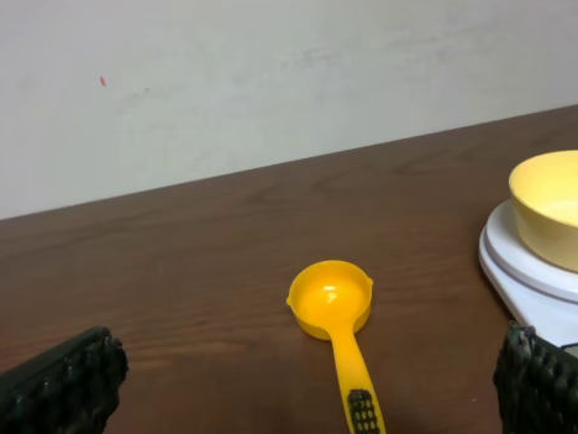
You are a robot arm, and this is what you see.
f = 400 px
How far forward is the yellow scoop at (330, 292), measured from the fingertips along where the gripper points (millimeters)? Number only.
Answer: 201
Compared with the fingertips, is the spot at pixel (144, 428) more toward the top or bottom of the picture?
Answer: bottom
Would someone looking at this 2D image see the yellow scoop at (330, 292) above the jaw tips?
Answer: yes
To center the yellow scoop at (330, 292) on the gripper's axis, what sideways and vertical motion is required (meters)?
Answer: 0.015 to the right, 0.136 down
